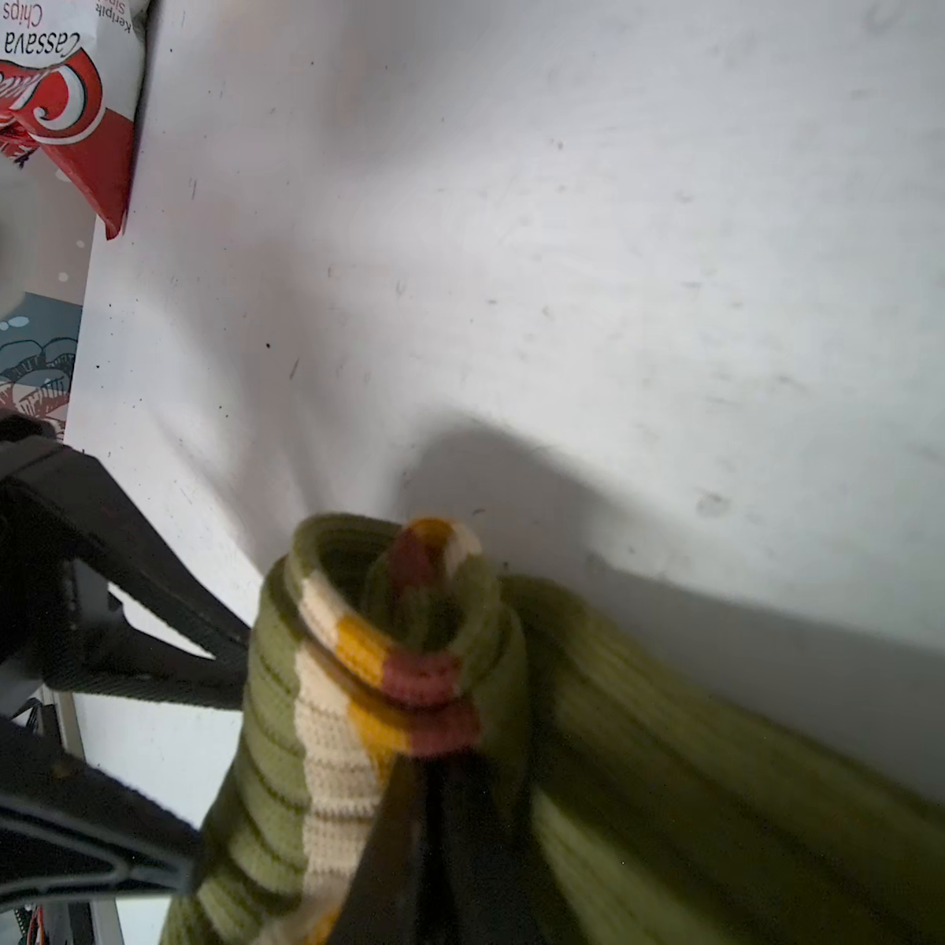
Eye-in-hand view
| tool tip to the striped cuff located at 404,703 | 0.9 inches. |
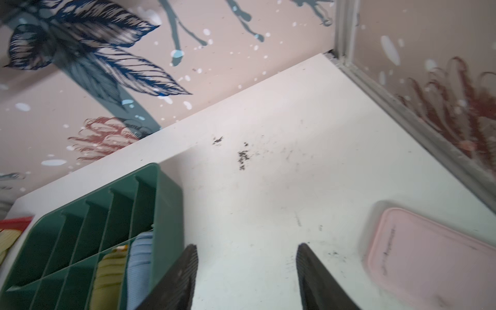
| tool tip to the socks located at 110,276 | 10.9 inches. |
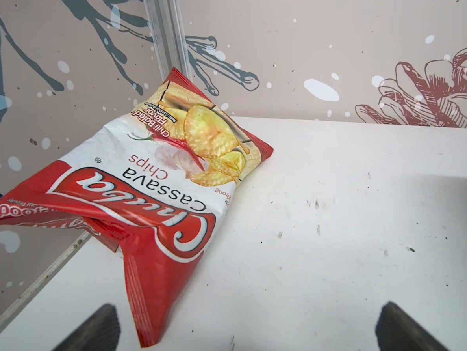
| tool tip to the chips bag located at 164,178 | 7.6 inches. |
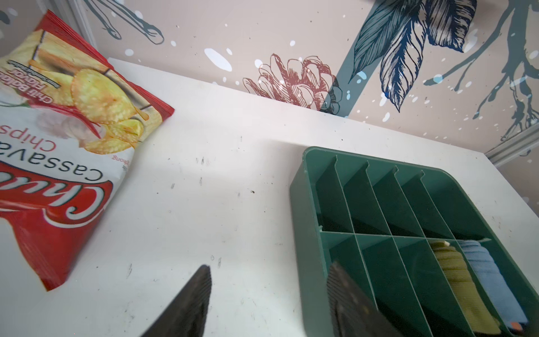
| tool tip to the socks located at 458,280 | 11.4 inches. |
